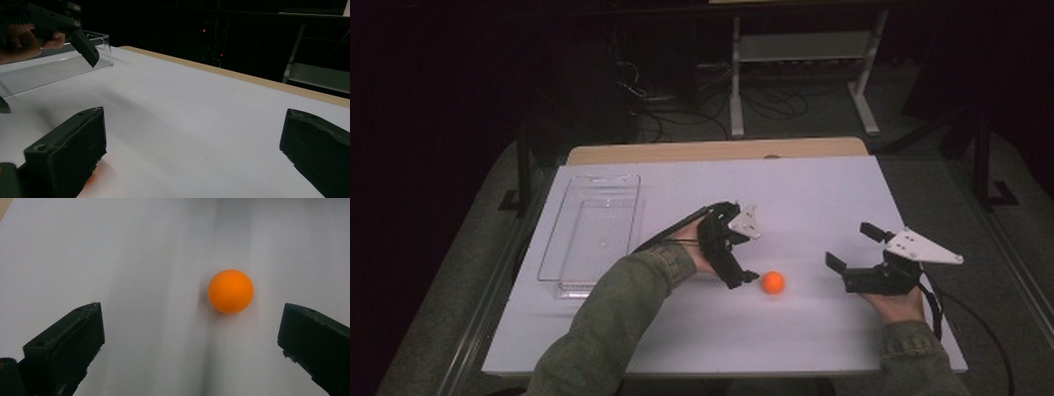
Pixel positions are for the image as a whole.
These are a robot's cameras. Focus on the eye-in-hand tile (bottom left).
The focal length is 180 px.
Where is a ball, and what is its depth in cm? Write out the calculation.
Pixel: (230, 291)
Edges: (207, 291), (253, 291)
Apparent size = 253 - 207 = 46 px
True size: about 3.9 cm
Distance = focal length * true size / apparent size = 180 * 3.9 / 46 = 15.3 cm
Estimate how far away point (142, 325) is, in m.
0.19
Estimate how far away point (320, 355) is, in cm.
6.8
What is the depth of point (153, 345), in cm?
17.9
